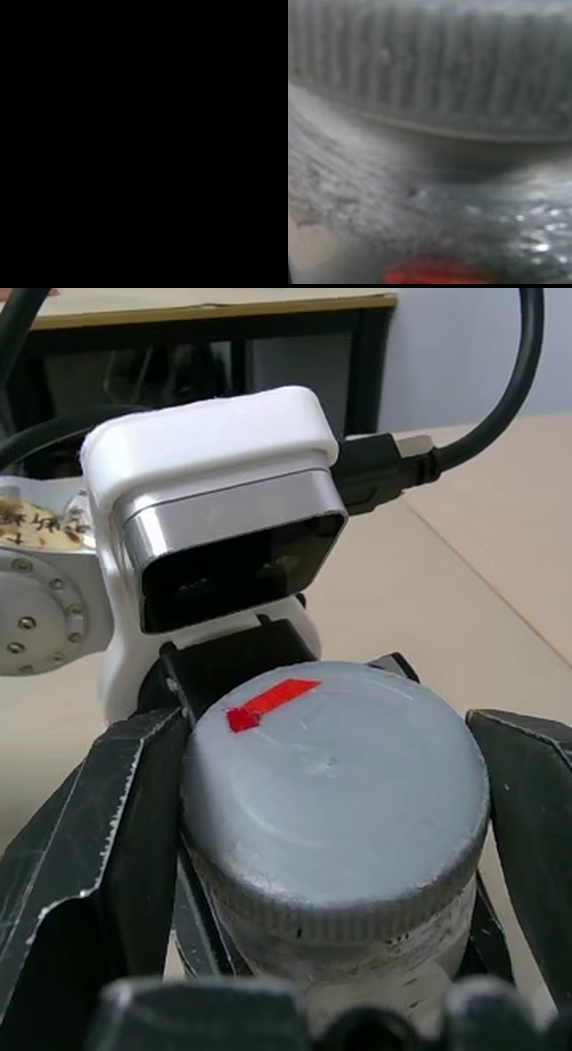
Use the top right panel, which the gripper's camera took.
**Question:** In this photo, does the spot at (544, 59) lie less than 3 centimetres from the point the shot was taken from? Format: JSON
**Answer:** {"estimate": false}

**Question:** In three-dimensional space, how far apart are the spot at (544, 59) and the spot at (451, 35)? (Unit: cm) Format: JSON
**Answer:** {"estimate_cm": 1.0}

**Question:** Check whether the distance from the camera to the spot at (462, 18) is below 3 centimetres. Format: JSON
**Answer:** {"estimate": false}

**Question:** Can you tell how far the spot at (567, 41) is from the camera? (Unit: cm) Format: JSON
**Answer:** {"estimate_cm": 4.5}

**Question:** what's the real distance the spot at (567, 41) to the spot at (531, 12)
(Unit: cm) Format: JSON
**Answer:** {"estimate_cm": 0.5}

